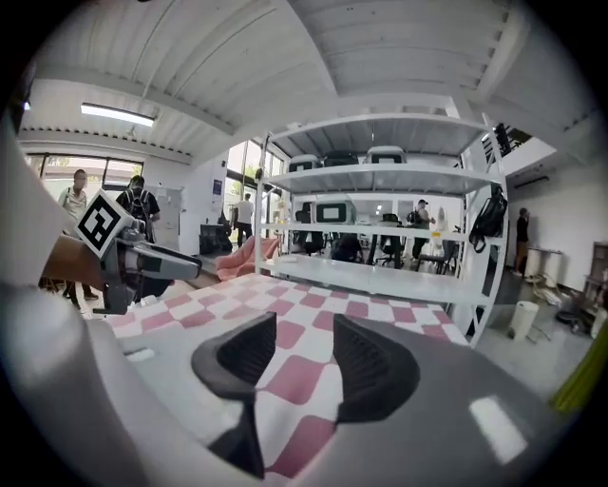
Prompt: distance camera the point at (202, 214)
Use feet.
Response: Approximately 11.8 ft.

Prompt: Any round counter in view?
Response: No.

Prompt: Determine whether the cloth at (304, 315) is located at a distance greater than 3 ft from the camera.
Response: No.

